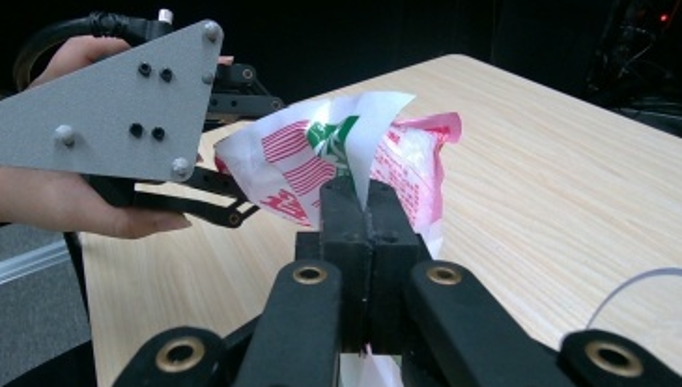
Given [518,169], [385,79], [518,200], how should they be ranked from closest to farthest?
[518,200] < [518,169] < [385,79]

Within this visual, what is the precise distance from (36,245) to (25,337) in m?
0.35

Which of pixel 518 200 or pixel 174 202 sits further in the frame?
pixel 518 200

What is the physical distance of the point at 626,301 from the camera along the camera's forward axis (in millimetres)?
302

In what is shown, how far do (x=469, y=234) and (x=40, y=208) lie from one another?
31.2 cm

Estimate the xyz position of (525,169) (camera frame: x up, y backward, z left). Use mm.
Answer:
(25, -428, -190)

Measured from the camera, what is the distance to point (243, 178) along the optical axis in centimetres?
16.5

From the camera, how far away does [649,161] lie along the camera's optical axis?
430mm

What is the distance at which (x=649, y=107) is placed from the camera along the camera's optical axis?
1672 millimetres

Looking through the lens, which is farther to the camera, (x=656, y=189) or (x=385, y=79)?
(x=385, y=79)

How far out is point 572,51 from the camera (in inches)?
56.10

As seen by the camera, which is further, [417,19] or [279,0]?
[417,19]

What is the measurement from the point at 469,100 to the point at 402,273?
1.680ft

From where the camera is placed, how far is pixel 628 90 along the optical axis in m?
1.68

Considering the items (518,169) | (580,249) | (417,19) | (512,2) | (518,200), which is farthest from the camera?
(417,19)

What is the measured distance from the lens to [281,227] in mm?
374

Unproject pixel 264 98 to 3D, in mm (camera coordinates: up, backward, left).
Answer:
(50, -210, 40)

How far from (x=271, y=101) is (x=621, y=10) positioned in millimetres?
1844

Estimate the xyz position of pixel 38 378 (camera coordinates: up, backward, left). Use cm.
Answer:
(-18.8, -39.5, 30.8)

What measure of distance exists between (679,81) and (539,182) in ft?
5.40

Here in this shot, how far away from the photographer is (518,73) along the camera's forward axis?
154.5 cm

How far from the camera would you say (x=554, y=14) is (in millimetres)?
1385

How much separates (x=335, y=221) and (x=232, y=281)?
26.4 centimetres
